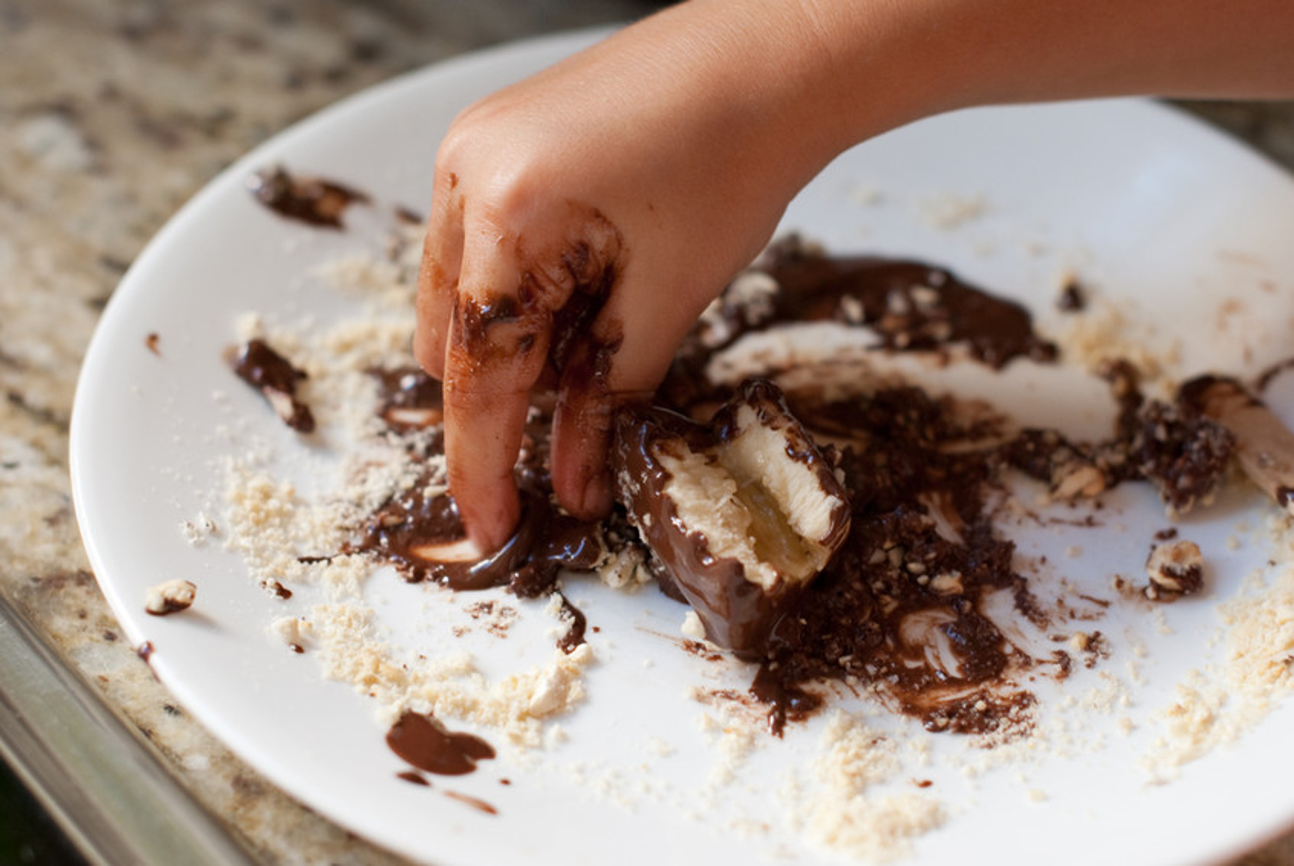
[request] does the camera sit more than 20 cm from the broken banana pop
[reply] Yes.
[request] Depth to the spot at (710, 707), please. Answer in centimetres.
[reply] 29.0 cm.
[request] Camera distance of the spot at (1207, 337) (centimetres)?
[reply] 35.4 cm.
